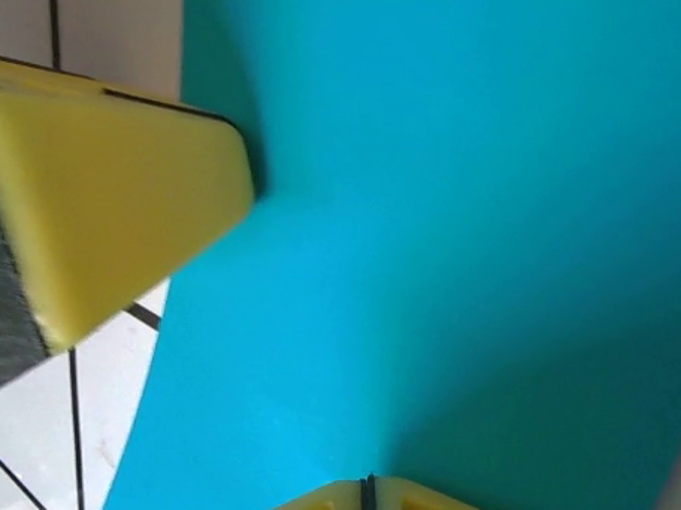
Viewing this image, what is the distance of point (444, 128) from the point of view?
0.078 m

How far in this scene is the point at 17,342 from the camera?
0.078 m

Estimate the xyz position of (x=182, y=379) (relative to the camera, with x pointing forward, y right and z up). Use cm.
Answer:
(12.7, -3.4, -2.7)

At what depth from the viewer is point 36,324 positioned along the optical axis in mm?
78

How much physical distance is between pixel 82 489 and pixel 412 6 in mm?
168

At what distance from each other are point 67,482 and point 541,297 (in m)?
0.170

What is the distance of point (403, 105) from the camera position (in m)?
0.082

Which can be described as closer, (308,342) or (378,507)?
(378,507)

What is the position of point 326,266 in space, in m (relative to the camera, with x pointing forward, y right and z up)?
(0.096, -0.002, -0.002)

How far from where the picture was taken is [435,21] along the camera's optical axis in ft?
0.252

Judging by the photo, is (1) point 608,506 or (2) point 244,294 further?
(2) point 244,294

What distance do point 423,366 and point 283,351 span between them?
2.9 centimetres

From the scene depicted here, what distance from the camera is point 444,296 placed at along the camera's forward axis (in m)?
0.083

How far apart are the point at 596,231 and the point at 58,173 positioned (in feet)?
0.218

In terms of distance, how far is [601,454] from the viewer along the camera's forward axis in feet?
0.236

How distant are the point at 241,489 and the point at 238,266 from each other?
4.9 cm

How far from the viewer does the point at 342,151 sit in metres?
0.090

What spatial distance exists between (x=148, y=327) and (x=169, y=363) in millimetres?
11

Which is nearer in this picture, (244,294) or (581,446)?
(581,446)

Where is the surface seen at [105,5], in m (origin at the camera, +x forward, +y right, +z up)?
(0.122, -0.047, 0.050)

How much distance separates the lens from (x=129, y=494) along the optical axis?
6.10 inches
